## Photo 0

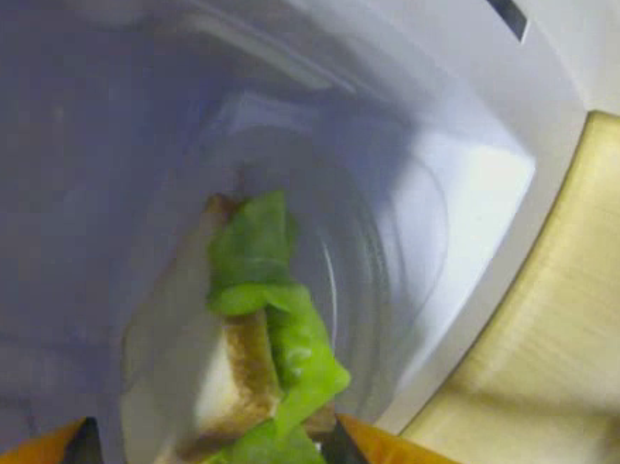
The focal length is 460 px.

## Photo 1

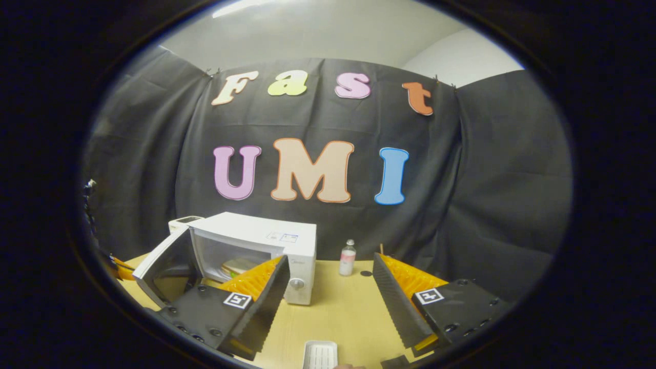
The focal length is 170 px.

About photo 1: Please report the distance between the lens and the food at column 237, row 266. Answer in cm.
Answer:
46.8
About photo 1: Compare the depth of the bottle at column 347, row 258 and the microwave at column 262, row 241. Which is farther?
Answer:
bottle
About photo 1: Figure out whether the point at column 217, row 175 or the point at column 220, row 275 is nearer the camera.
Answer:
point at column 220, row 275
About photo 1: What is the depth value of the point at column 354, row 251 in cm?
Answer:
64.3
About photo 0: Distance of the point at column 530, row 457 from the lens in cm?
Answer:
15.0
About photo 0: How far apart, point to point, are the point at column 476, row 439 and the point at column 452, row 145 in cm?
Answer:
13.9
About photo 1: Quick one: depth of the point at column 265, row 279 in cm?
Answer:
9.9
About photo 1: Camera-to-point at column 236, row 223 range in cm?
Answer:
52.2
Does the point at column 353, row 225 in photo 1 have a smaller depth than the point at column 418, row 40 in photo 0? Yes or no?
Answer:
No.
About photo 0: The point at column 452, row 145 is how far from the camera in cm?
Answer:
16.5
